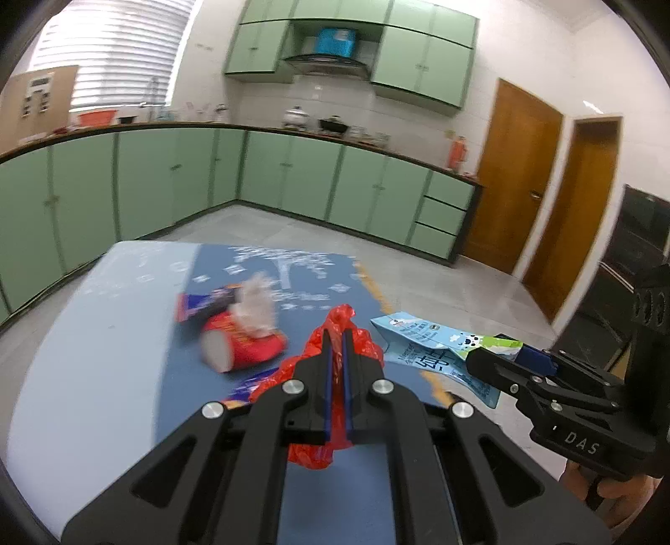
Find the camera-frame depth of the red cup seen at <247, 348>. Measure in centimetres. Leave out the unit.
26
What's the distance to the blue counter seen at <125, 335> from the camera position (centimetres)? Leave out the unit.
23
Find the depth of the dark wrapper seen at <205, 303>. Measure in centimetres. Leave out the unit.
28
